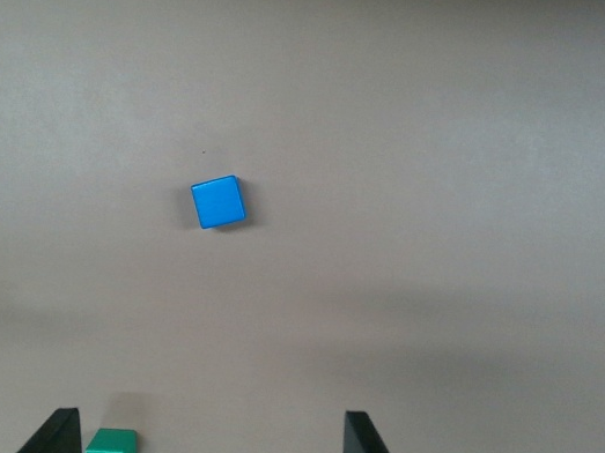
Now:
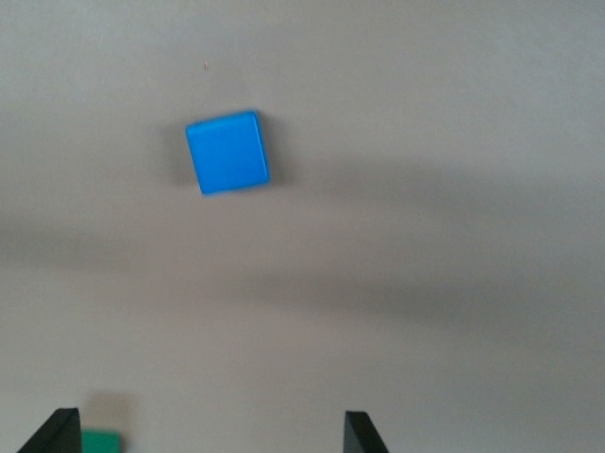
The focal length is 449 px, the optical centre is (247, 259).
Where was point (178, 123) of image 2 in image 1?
[186, 186]
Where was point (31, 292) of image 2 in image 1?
[77, 311]
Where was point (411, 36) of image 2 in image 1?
[331, 129]
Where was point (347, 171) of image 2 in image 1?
[299, 215]
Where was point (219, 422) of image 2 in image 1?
[216, 417]
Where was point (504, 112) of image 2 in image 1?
[397, 173]
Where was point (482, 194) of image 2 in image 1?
[392, 227]
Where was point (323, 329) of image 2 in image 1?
[292, 333]
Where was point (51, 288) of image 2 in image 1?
[92, 306]
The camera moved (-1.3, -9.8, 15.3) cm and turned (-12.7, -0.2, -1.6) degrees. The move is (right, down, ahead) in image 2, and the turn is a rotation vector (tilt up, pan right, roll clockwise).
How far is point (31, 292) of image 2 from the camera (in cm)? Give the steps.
Match in image 1: (77, 311)
Lens distortion: small
Without the rotation = (77, 311) rotated by (12.7, 0.2, 1.6) degrees = (79, 206)
Parallax in y = 206 - 292 = -86 px
Pixels from centre = 206 - 259 = -53 px
Depth = (focal length * move down - pixels from centre * move ahead) / parallax = (449 * (-9.8) - (-53) * 15.3) / (-86) = (-4400.2 - (-810.9)) / (-86) = -3589.3 / (-86) = 41.7 cm
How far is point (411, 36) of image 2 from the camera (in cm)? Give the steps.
Match in image 1: (331, 129)
Lens distortion: small
Without the rotation = (331, 129) rotated by (12.7, 0.2, 1.6) degrees = (346, 14)
Parallax in x = 346 - 411 = -65 px
Pixels from centre = 346 - 247 = 99 px
Depth = (focal length * move right - pixels from centre * move ahead) / parallax = (449 * (-1.3) - 99 * 15.3) / (-65) = (-583.7 - 1514.7) / (-65) = -2098.4 / (-65) = 32.3 cm
